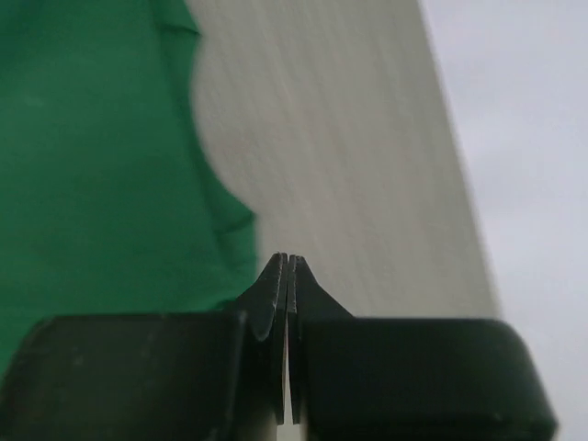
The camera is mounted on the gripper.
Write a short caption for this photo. A black gripper hovers at the edge of a green cloth on a pale wooden surface.
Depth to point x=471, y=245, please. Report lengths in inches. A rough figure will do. 16 inches
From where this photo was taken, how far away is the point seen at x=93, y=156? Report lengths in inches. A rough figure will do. 8 inches
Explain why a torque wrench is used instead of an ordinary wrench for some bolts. A torque wrench lets you tighten a bolt to a set torque, so it ends up neither too loose nor overtightened.
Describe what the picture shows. A blurry close view shows green fabric on the left, a light wood-like surface beside it, a plain whitish area on the right, and two dark gripper fingers meeting at a point at the bottom.
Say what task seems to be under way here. The gripper seems to be getting ready to grasp or move some fabric, perhaps to fold it, though the exact task isn't clear.
